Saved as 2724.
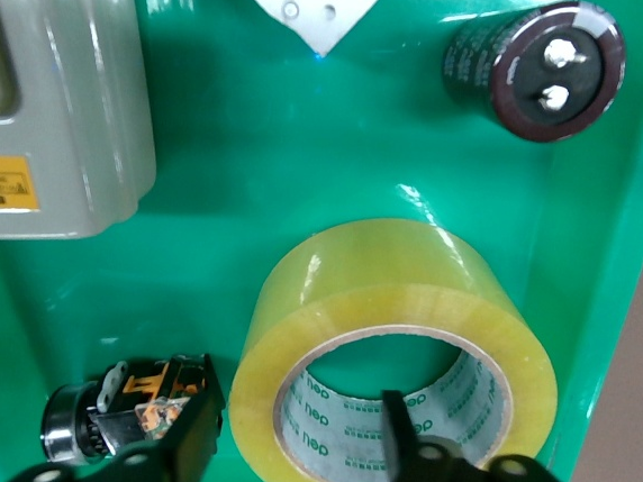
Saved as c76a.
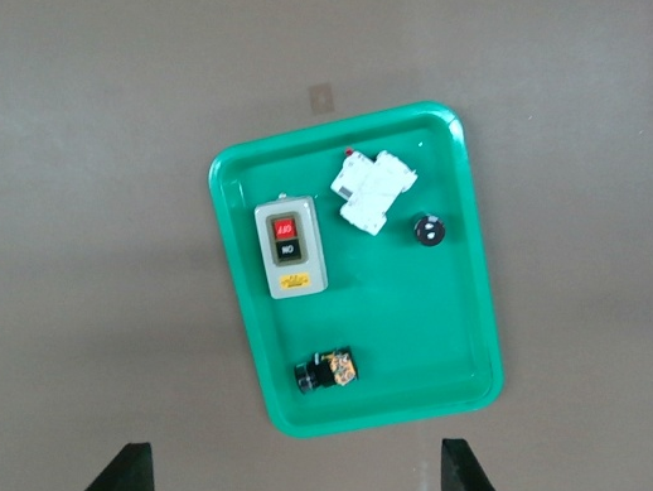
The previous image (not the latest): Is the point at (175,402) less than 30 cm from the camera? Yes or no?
yes
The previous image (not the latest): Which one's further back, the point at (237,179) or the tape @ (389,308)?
the point at (237,179)
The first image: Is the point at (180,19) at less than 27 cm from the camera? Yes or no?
yes
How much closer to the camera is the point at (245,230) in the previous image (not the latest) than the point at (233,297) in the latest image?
38.7 cm
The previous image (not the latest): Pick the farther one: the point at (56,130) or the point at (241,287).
the point at (241,287)
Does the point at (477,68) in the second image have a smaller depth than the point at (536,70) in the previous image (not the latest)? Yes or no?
no
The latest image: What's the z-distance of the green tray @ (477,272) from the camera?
50.0 cm
